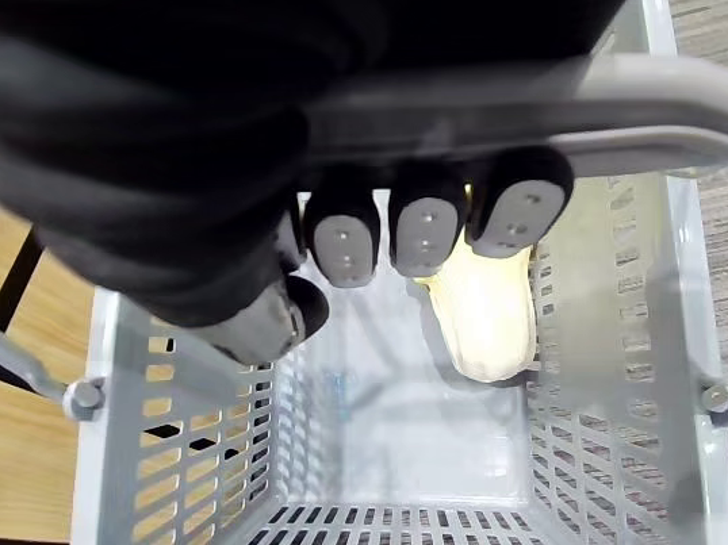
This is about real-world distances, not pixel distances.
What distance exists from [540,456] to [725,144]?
263mm

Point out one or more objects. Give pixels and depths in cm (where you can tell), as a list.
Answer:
- pale yellow vegetable (487,317)
- perforated grey basket (192,451): 22.7 cm

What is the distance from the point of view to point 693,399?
14.1 cm

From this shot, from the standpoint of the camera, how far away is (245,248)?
65mm

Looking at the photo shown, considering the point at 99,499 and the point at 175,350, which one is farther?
the point at 175,350

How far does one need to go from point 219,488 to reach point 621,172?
0.834 ft

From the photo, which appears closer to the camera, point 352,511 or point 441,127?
point 441,127

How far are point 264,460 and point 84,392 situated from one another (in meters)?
0.17

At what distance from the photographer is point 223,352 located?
0.325 ft

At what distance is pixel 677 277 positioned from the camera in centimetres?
14.8

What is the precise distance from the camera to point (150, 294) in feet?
0.22

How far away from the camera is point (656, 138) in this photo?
0.07 m

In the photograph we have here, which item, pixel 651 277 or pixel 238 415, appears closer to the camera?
pixel 651 277

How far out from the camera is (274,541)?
0.25 m

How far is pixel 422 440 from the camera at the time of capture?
315 mm

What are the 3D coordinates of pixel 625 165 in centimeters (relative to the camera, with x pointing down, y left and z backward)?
(-1.9, -4.7, -7.6)

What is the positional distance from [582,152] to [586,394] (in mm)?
187

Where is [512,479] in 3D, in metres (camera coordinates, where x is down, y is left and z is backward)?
(0.151, -0.108, -0.296)
